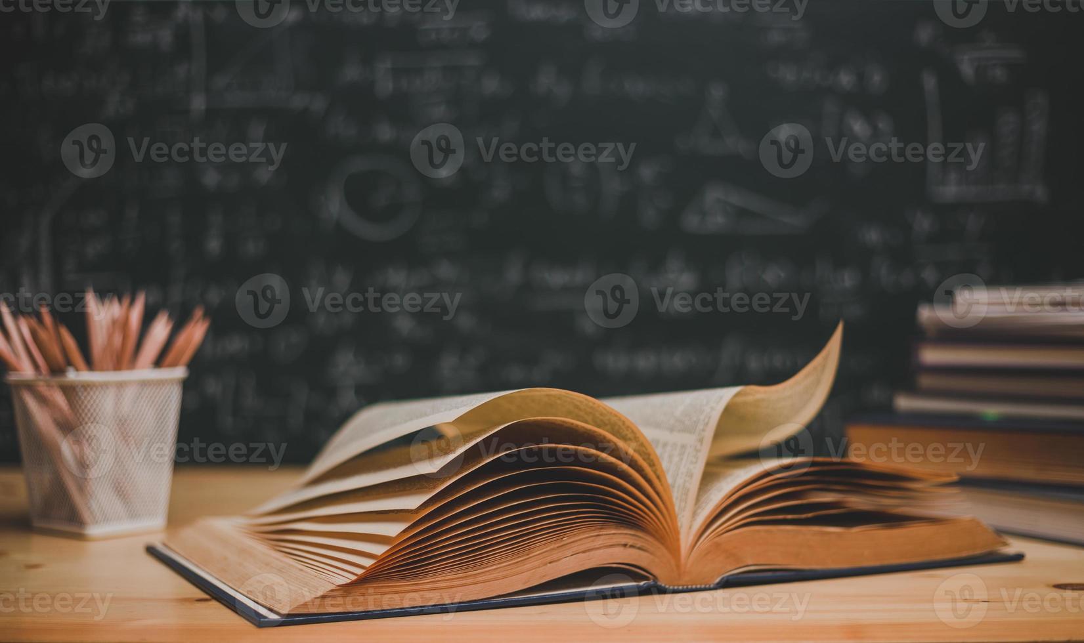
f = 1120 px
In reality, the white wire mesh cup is 3.5 inches wide.
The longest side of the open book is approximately 14.0 inches.
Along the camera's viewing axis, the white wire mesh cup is 25.0 inches out.
